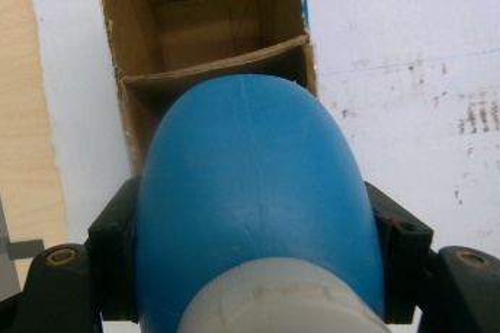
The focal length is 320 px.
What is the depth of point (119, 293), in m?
0.077
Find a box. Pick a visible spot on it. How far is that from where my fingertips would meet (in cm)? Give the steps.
Where the fingertips would meet: at (240, 196), depth ≈ 11.4 cm
Box: at (185, 41), depth ≈ 30.9 cm
Ahead = object depth - fingertip depth = 30.9 - 11.4 = 19.5 cm
Right of the fingertips ≈ -3.8 cm
Down from the fingertips ≈ -13.9 cm
Total distance = sqrt(ahead^2 + right^2 + down^2) = sqrt(19.5^2 + (-3.8)^2 + (-13.9)^2) = 24.2 cm
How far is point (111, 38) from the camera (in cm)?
15.7
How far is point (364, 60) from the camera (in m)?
0.309
